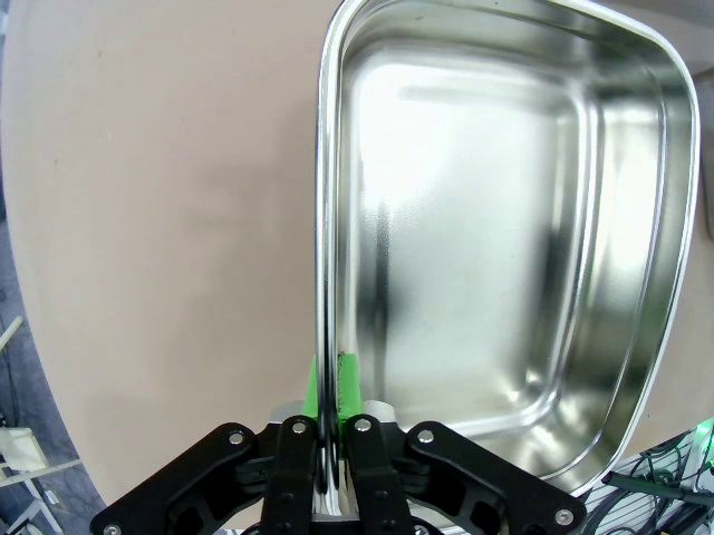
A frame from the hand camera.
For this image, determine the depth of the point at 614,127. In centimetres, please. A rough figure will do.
roughly 20 centimetres

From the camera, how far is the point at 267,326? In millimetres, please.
roughly 301 millimetres

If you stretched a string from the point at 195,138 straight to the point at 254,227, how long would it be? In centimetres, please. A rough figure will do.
roughly 8 centimetres

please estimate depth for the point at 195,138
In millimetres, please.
roughly 270 millimetres

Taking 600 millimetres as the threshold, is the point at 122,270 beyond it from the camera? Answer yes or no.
no

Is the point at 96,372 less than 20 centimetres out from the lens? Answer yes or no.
no

